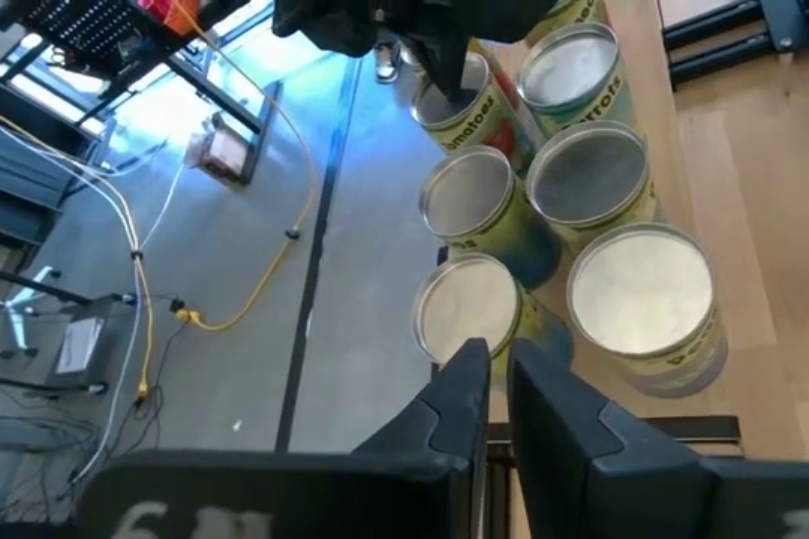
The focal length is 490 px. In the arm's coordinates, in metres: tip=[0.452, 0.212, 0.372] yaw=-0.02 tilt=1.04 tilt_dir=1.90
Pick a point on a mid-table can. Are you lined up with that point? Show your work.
Mid-table can: at (478, 120)
Spot straight below the gripper: (709, 527)
Error right in the image ≈ -0.057 m
Error up in the image ≈ 0.249 m
Image right, in the arm's axes = (cos(yaw), sin(yaw)) = (cos(-0.02), sin(-0.02)) = (1.000, -0.020)
Image up, in the arm's axes = (-sin(yaw), cos(yaw)) = (0.020, 1.000)
Move = error right × image right + error up × image up = -0.057 × (1.000, -0.020) + 0.249 × (0.020, 1.000) = (-0.052, 0.250) m
Target = tip + move = (0.452, 0.212) + (-0.052, 0.250) = (0.400, 0.462) m
Length of the move = √((-0.052)² + 0.250²) = 0.255 m
Lined up (within 0.02 m)? 0.255 ≥ 0.02, so no
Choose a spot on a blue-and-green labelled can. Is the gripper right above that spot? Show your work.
Blue-and-green labelled can: at (478, 211)
Spot straight below the gripper: (709, 527)
Error right in the image ≈ -0.058 m
Error up in the image ≈ 0.156 m
Image right, in the arm's axes = (cos(yaw), sin(yaw)) = (cos(-0.02), sin(-0.02)) = (1.000, -0.020)
Image up, in the arm's axes = (-sin(yaw), cos(yaw)) = (0.020, 1.000)
Move = error right × image right + error up × image up = -0.058 × (1.000, -0.020) + 0.156 × (0.020, 1.000) = (-0.055, 0.157) m
Target = tip + move = (0.452, 0.212) + (-0.055, 0.157) = (0.397, 0.369) m
Length of the move = √((-0.055)² + 0.157²) = 0.166 m
Lined up (within 0.02 m)? 0.166 ≥ 0.02, so no
